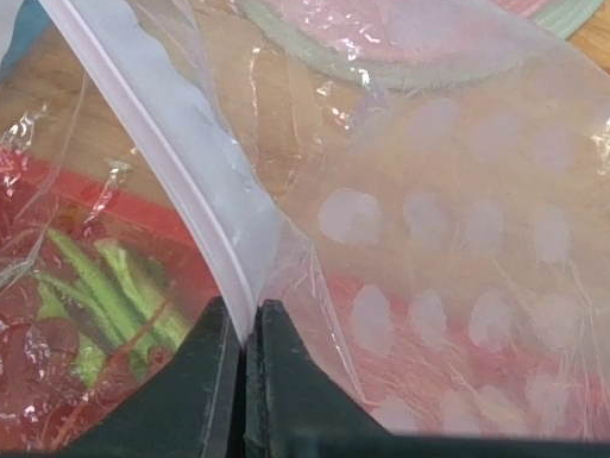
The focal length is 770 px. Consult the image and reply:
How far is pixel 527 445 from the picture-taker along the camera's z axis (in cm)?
3.6

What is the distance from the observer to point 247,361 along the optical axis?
11.3 centimetres

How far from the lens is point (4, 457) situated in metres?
0.033

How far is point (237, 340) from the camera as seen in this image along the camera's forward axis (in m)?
0.120

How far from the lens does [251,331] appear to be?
12.5cm

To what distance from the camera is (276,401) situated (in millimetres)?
94

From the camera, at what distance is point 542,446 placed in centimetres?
3.6

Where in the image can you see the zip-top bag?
[545, 249]

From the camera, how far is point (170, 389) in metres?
0.097
